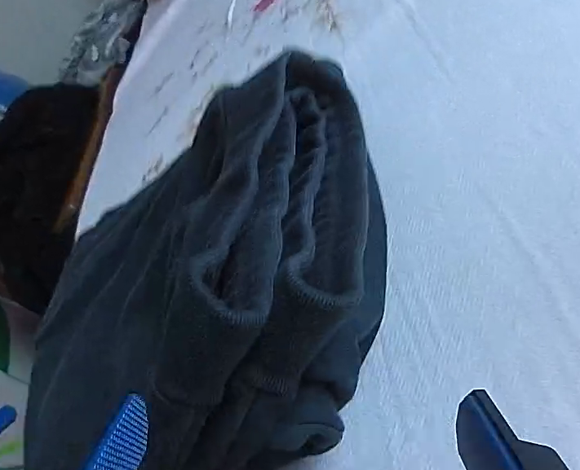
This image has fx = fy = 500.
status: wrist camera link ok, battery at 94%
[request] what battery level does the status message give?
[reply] 94%
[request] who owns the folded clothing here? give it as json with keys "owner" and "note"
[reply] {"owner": null, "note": "can't tell who owns it from a photo"}
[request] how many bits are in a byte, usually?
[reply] eight bits
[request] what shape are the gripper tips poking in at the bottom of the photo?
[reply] narrow with rounded ends
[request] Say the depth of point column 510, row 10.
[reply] Roughly 22.1 centimetres
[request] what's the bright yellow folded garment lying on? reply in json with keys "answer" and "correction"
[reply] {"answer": "a white cloth-covered surface", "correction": "the folded garment is dark grey, not bright yellow"}
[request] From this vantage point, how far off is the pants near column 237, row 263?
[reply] Roughly 14.0 centimetres
